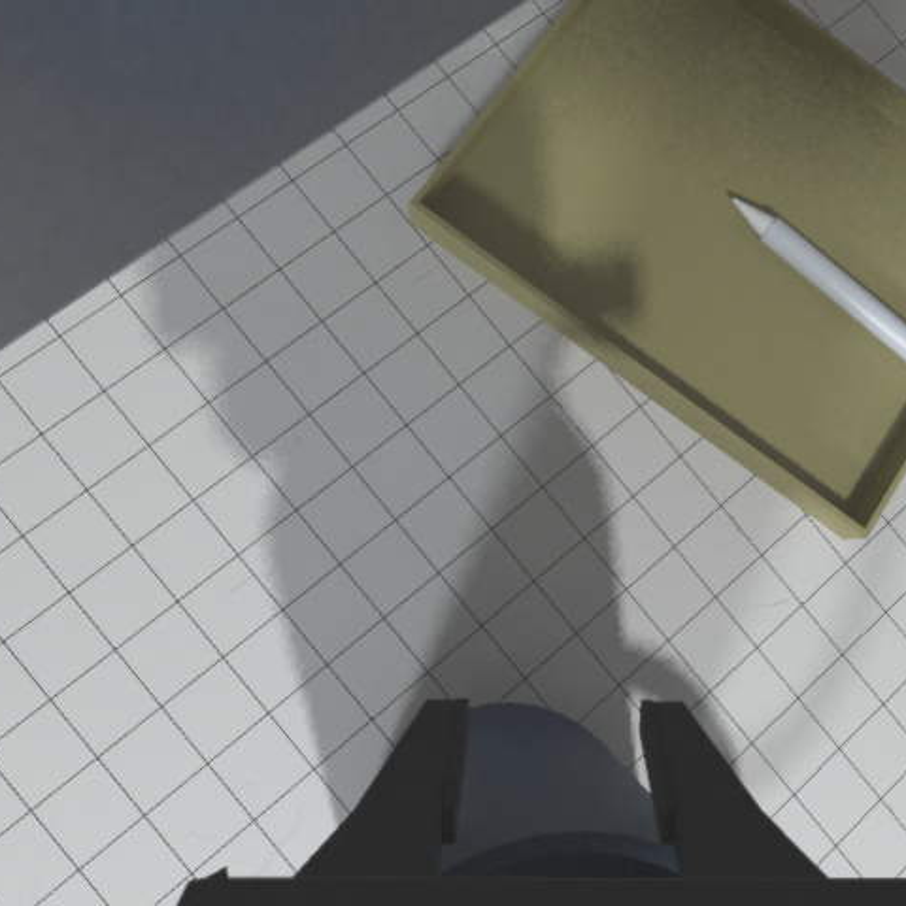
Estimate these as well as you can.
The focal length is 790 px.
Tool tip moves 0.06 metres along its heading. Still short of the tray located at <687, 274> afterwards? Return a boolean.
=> True
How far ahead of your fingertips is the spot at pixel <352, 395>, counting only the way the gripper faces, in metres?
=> Approximately 0.104 metres
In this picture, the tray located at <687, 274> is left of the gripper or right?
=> Right
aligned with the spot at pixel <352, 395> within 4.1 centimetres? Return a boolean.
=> False
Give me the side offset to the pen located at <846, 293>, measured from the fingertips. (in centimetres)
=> Right by 9.4 centimetres
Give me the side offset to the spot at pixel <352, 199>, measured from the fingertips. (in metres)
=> Left by 0.058 metres
